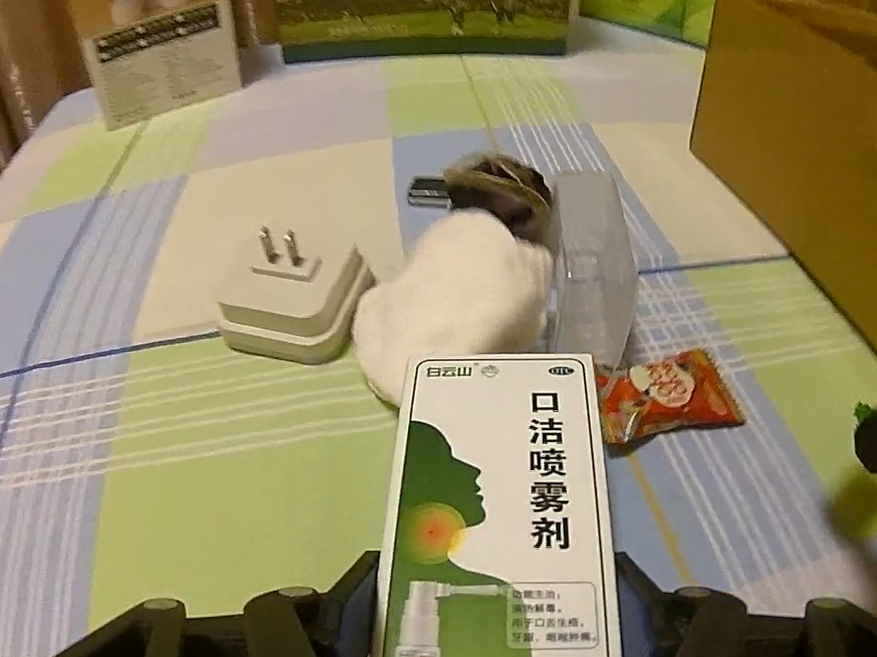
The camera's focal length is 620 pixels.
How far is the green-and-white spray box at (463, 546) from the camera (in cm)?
14.3
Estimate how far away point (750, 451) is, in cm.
24.3
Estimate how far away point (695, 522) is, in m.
0.221
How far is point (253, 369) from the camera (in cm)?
26.4
